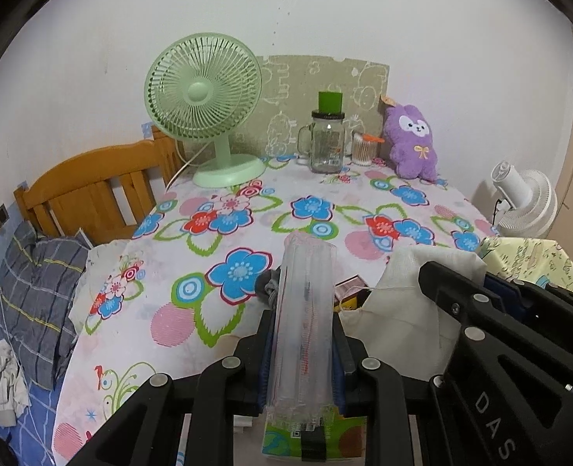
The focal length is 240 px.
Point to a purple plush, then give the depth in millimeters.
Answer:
(412, 143), 502 millimeters

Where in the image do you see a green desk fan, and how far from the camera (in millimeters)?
(206,112), 369 millimeters

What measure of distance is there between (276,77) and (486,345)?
65.1 centimetres

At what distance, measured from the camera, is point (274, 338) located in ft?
0.30

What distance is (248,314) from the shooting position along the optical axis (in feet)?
0.80

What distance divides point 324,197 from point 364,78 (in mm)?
381

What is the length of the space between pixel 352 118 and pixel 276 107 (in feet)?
0.67

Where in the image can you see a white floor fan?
(526, 205)

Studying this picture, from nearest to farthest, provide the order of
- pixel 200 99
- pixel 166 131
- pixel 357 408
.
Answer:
pixel 357 408
pixel 200 99
pixel 166 131

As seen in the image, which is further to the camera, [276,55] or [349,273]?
[276,55]

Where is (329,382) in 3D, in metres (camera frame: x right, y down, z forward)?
(0.016, 0.056, 0.077)

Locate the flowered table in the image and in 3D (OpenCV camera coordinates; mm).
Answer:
(225, 233), at (-93, -1, 364)

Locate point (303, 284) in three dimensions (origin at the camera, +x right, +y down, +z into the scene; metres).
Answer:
(0.008, 0.025, 0.115)

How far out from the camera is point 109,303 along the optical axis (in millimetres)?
251

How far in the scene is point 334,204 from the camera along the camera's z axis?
419 millimetres

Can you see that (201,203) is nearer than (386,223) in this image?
No

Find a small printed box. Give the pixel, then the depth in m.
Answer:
[348, 295], 0.196 m

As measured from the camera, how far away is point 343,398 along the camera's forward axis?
65mm

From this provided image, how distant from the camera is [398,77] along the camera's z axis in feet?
1.67

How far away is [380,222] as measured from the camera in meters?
0.38

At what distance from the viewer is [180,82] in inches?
12.71

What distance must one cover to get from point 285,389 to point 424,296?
9.1cm

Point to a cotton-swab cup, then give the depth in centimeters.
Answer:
[364, 149], 56.0 centimeters
